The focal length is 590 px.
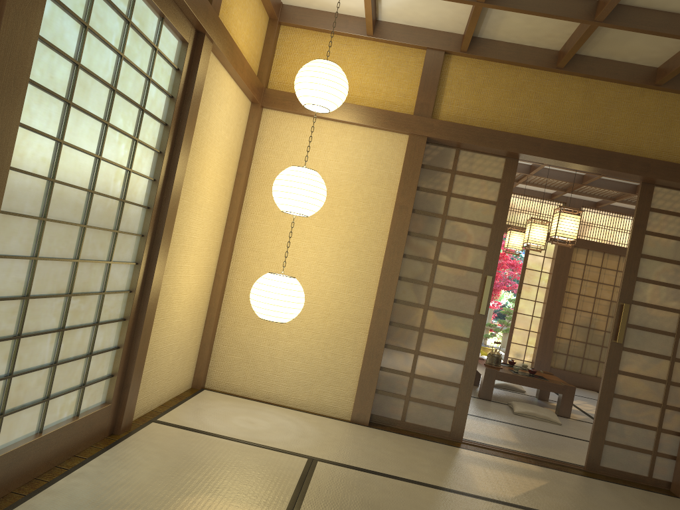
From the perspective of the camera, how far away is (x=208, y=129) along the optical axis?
12.2 ft

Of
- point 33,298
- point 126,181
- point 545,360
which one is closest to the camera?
point 33,298

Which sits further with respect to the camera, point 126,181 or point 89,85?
point 126,181

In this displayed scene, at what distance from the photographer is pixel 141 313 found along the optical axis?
319 cm

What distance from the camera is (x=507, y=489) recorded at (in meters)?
3.58

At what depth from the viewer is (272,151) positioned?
4.61m

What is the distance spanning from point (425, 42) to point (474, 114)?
659 mm

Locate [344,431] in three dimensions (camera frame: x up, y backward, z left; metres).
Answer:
(-1.23, -4.12, -0.03)

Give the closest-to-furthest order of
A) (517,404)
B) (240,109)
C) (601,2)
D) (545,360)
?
(601,2)
(240,109)
(517,404)
(545,360)

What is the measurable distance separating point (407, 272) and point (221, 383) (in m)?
1.68

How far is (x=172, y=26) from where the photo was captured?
2928 millimetres

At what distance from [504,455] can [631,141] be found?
2.53 m

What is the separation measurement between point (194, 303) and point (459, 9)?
275cm

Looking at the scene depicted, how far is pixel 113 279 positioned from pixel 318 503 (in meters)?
1.46

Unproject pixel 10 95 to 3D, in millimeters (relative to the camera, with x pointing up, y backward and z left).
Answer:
(485, -1796, 1006)

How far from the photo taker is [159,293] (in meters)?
3.32

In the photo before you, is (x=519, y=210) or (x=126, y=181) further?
(x=519, y=210)

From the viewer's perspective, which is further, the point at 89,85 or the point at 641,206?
the point at 641,206

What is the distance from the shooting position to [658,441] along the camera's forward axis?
4419 millimetres

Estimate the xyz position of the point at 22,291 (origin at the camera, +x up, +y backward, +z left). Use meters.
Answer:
(-0.13, -2.18, 1.17)

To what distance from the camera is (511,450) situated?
179 inches

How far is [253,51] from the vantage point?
4.31 metres

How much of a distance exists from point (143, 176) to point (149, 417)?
1527 millimetres
